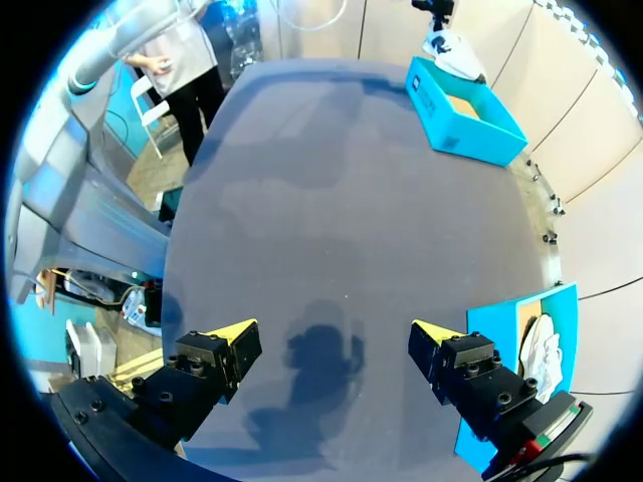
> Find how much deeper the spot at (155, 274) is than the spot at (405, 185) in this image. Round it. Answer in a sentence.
The offset in depth of the spot at (155, 274) relative to the spot at (405, 185) is 20 cm.
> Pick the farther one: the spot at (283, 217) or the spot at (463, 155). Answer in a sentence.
Between the spot at (283, 217) and the spot at (463, 155), the object deeper in the scene is the spot at (463, 155).
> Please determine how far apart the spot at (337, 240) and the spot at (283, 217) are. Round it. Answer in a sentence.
distance from the spot at (337, 240) to the spot at (283, 217) is roughly 11 cm
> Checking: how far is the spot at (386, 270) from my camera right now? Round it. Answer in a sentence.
From where the picture was taken, the spot at (386, 270) is about 38 cm away.
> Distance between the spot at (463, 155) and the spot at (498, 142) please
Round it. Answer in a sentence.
The estimated distance from the spot at (498, 142) to the spot at (463, 155) is 12 cm.
